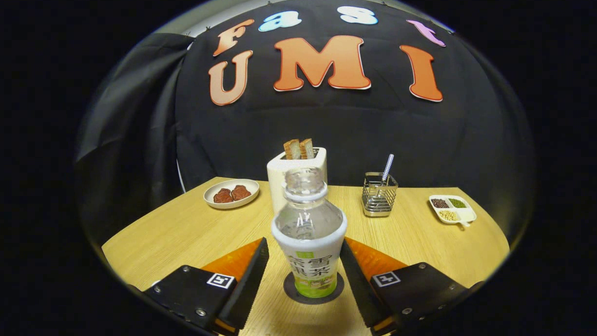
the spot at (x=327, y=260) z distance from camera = 0.10 meters
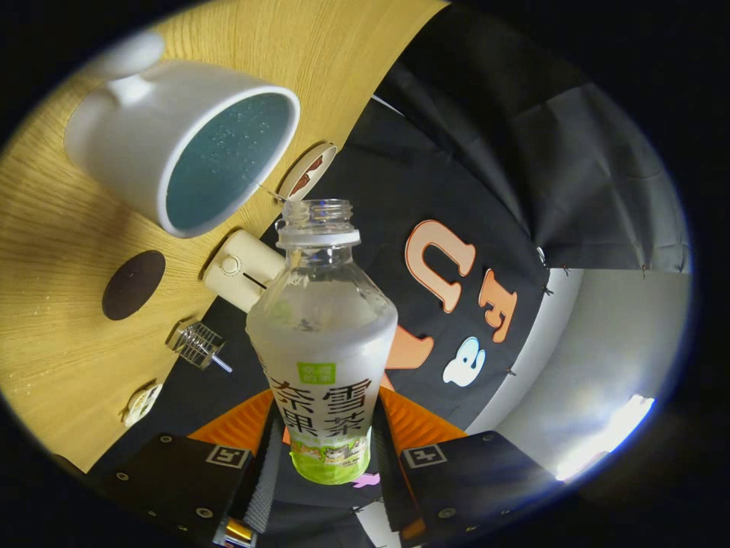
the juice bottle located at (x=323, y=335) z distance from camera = 0.08 meters
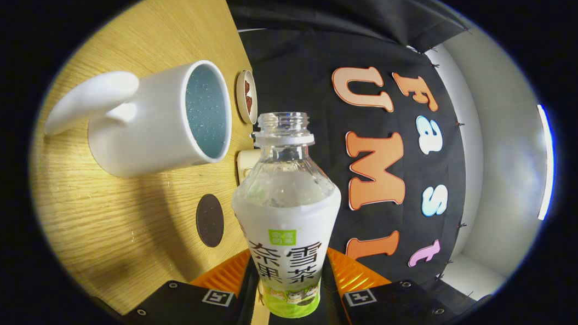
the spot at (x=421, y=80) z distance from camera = 0.83 meters
